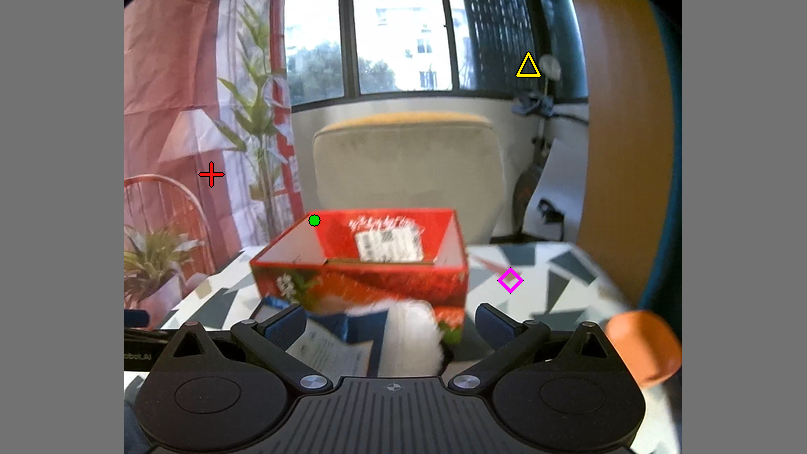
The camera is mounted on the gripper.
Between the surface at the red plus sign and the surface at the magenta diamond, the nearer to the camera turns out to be the surface at the magenta diamond.
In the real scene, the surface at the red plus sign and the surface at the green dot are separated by 13.7 inches, point to point.
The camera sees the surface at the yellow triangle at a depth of 57.2 inches.
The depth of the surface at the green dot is 21.3 inches.
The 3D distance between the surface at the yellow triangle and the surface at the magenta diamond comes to 76.6 inches.
